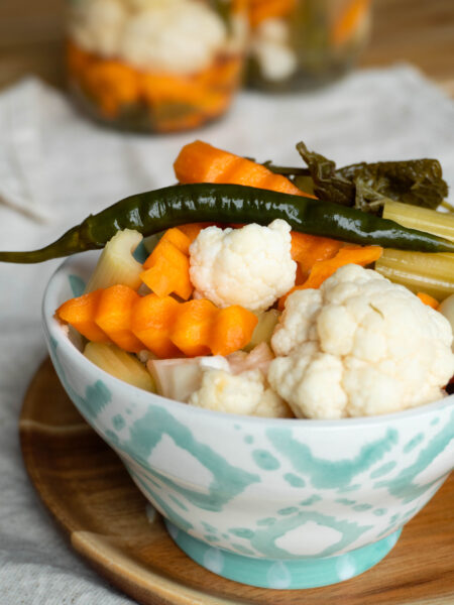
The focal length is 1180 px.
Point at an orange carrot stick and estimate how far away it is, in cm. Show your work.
Position in the image: (226, 169)
Edge pixels: (177, 157), (306, 194)
Size in pixels = √((306 − 177)² + (194 − 157)²) = 134 px
True size ≈ 4.3 cm
Distance = focal length × true size ÷ size in pixels = 1180 × 4.3 ÷ 134 = 37.9 cm
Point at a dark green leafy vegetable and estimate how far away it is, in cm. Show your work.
Position in the image: (375, 183)
Edge pixels: (311, 176), (446, 189)
Size in pixels = √((446 − 311)² + (189 − 176)²) = 136 px
True size ≈ 4.6 cm
Distance = focal length × true size ÷ size in pixels = 1180 × 4.6 ÷ 136 = 39.9 cm
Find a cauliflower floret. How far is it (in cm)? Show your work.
Position in the image: (243, 264)
Edge pixels: (190, 270), (293, 260)
Size in pixels = √((293 − 190)² + (270 − 260)²) = 103 px
True size ≈ 3.1 cm
Distance = focal length × true size ÷ size in pixels = 1180 × 3.1 ÷ 103 = 35.5 cm
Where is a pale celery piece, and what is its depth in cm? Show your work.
Position in the image: (120, 365)
Edge pixels: (87, 345), (155, 388)
Size in pixels = √((155 − 87)² + (388 − 345)²) = 80 px
True size ≈ 2.4 cm
Distance = focal length × true size ÷ size in pixels = 1180 × 2.4 ÷ 80 = 35.4 cm
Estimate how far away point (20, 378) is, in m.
0.495
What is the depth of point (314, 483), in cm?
31.9
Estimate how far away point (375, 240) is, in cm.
36.4
